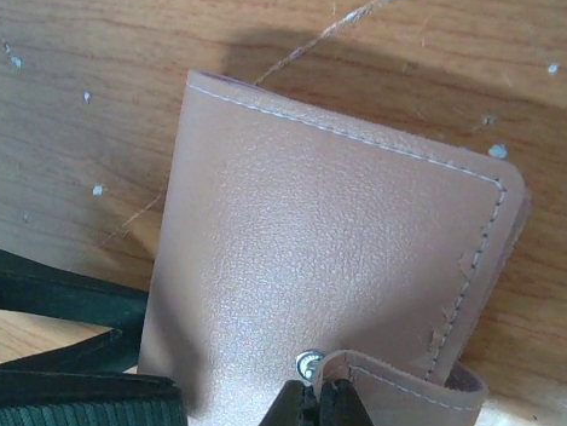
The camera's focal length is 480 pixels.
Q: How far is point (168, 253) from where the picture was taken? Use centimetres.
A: 11.0 cm
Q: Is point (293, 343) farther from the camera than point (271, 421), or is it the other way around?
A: point (293, 343)
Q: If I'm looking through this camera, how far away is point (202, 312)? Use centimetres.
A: 10.7 cm
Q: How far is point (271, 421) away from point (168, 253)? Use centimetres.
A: 5.1 cm
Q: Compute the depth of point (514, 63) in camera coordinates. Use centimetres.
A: 8.7 cm
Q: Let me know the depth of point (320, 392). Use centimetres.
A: 8.5 cm
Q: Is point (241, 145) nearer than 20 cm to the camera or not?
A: yes
